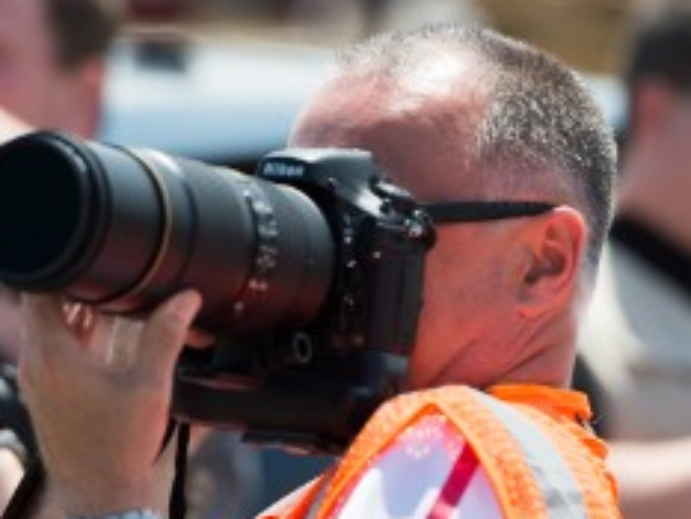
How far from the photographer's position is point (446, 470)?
3.79 m

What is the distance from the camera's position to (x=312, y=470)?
7.00 m

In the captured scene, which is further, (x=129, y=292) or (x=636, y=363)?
(x=636, y=363)

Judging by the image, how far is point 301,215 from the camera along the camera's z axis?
391 cm

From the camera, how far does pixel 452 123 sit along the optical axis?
13.8ft

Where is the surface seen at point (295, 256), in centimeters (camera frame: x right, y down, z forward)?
(-4, 0, 388)

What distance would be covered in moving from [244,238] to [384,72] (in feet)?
1.66

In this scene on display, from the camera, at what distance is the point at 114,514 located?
146 inches

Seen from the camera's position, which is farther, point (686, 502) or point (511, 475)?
point (686, 502)

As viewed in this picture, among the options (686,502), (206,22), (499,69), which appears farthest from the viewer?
(206,22)

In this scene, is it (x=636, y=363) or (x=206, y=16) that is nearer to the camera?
(x=636, y=363)

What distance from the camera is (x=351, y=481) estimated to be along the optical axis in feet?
12.6

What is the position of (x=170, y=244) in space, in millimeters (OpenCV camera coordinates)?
(-118, -10, 3636)

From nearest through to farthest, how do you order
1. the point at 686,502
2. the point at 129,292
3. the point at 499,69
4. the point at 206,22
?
the point at 129,292 → the point at 499,69 → the point at 686,502 → the point at 206,22

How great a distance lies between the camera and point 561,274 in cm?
425

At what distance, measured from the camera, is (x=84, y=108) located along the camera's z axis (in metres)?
8.60

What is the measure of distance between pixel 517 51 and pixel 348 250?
1.72ft

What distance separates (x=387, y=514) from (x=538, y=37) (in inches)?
625

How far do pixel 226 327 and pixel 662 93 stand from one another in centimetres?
490

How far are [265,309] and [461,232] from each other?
1.01ft

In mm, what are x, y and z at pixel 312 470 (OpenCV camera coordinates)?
(-42, 274, 7001)

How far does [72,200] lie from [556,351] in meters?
0.85

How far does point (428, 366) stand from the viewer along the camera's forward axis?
4179 mm
